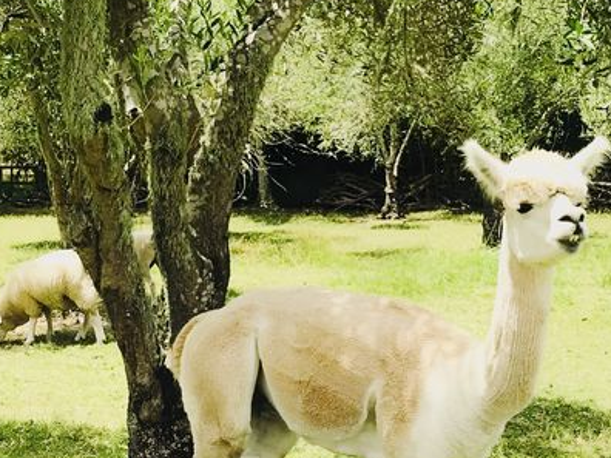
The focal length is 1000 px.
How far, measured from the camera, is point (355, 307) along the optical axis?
5536 mm

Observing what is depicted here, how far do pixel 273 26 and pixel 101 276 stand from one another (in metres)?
2.13

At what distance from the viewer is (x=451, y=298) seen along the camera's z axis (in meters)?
18.3

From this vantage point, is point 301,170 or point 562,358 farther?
point 301,170

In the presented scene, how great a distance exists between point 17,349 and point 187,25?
9.18 meters

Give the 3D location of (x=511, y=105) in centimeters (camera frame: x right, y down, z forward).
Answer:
(473, -284, 2281)

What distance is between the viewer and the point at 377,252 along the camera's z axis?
82.9 feet

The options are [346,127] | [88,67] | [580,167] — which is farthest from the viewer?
[346,127]

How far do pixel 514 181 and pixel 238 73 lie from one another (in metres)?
3.01

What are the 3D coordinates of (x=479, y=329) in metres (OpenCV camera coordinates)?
(2.66, 1.54, 15.24)

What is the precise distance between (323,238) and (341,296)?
23058 millimetres

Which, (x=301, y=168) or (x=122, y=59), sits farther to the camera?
(x=301, y=168)

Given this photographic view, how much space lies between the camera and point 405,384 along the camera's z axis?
5126 millimetres

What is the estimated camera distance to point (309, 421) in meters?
5.42

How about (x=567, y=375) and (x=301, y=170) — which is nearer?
(x=567, y=375)

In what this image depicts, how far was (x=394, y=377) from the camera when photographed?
17.0ft

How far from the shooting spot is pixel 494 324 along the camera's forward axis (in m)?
4.79

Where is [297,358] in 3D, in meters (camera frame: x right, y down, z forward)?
(-0.04, 0.70, 5.42)

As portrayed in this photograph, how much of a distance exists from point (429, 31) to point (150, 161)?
4.09 metres

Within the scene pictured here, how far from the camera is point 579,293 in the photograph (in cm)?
1855

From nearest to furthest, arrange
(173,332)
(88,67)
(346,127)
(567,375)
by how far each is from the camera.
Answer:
(88,67)
(173,332)
(567,375)
(346,127)

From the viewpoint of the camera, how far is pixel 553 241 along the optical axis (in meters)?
4.41

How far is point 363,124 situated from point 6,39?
932 inches
